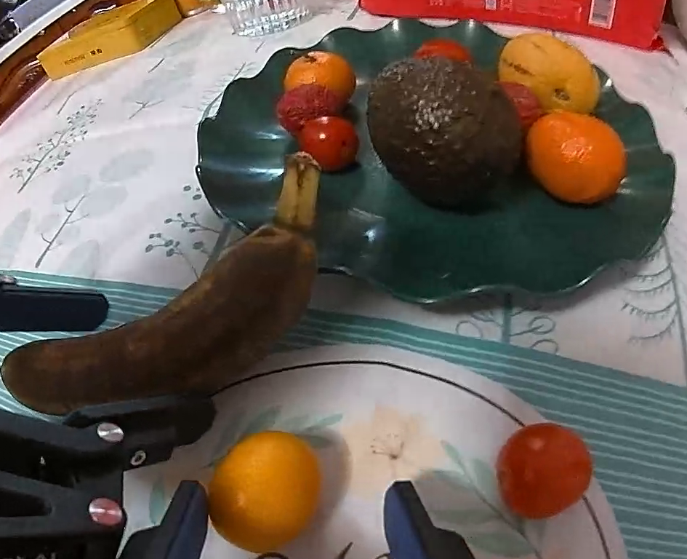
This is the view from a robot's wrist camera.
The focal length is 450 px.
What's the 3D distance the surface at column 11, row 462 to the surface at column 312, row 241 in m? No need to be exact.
0.11 m.
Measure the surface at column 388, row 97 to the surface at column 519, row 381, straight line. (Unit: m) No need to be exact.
0.12 m.
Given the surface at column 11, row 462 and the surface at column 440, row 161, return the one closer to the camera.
The surface at column 11, row 462.
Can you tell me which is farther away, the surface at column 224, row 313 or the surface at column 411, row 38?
The surface at column 411, row 38.
